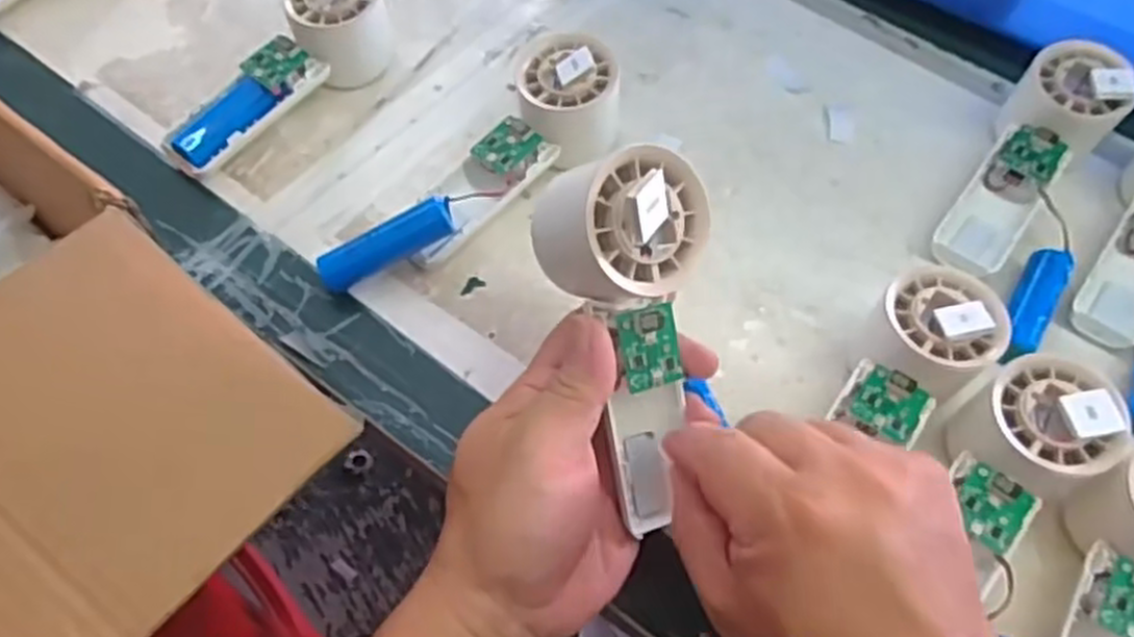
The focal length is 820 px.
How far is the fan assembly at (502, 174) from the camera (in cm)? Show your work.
Endpoints: (334, 293), (596, 40)
Physical size ~ 19.6 cm
Apparent size = sqrt((596 - 334)**2 + (293 - 40)**2) = 364 px
Depth = focal length * physical size / apparent size = 820 * 19.6 / 364 = 44.2 cm
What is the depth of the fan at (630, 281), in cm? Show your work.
Endpoints: (556, 176), (668, 524)
Physical size ~ 15.1 cm
Apparent size = sqrt((668 - 556)**2 + (524 - 176)**2) = 366 px
Depth = focal length * physical size / apparent size = 820 * 15.1 / 366 = 33.8 cm
